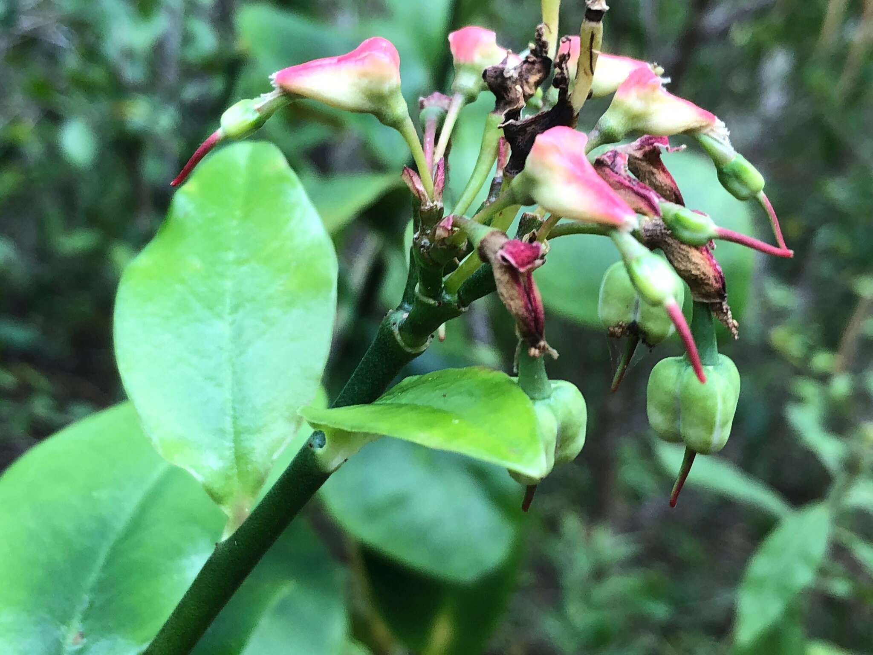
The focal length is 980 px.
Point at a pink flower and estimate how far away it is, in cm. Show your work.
Position in the image: (351, 80)
Edges: (270, 79), (398, 82)
Size in the image = √((398 - 270)² + (82 - 79)²) = 128 px
True size ≈ 1.1 cm
Depth = focal length · true size / size in the image = 980 · 1.1 / 128 = 8.4 cm
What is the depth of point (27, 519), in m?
0.12
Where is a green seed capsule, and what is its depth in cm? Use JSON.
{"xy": [693, 403], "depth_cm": 8.6}
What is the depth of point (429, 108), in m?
0.10
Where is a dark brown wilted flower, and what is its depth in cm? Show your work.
Position in the image: (518, 285)
Edges: (498, 230), (542, 355)
Size in the image = √((542 - 498)² + (355 - 230)²) = 133 px
True size ≈ 1.0 cm
Depth = focal length · true size / size in the image = 980 · 1.0 / 133 = 7.4 cm
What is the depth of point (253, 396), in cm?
11.3
